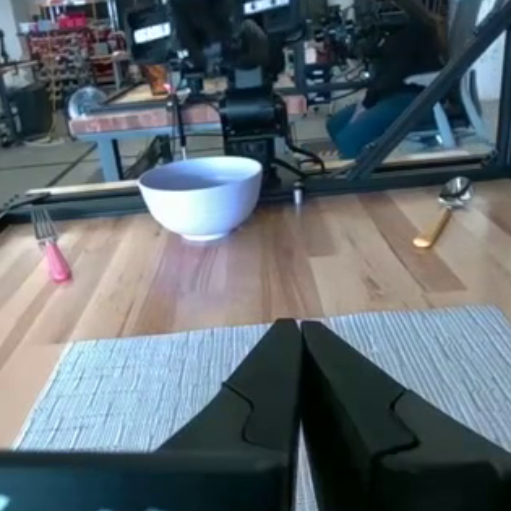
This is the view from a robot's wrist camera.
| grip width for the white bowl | 4.7 inches |
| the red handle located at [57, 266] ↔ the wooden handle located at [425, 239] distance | 14.6 inches |
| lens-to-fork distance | 25.4 inches |
